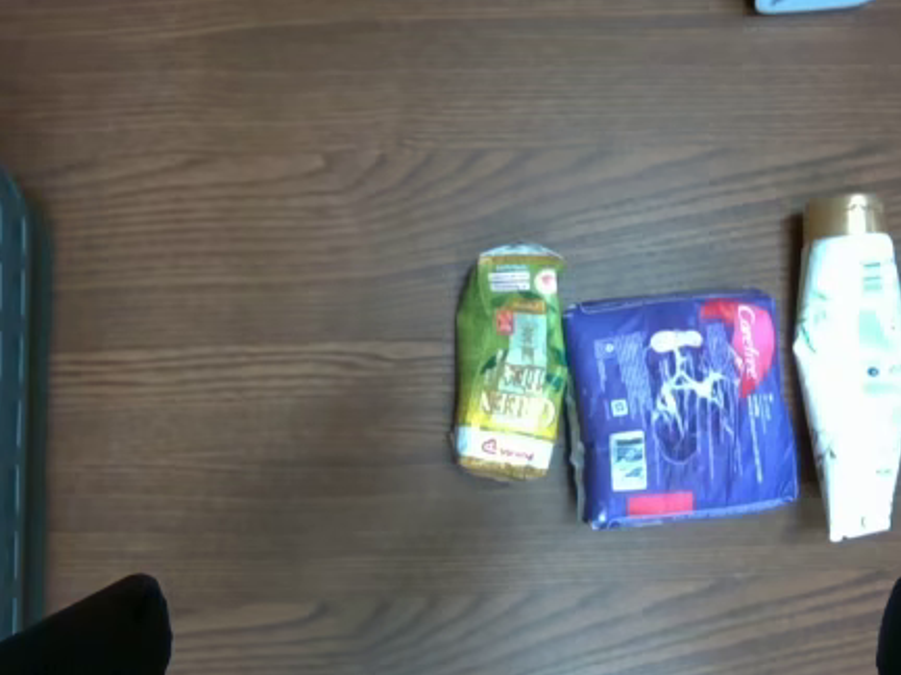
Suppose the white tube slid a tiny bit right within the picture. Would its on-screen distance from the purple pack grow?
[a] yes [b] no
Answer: a
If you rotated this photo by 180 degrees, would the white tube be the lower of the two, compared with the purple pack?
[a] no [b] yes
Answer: b
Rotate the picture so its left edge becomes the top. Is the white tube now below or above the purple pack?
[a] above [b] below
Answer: b
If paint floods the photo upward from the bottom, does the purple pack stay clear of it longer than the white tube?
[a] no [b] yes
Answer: a
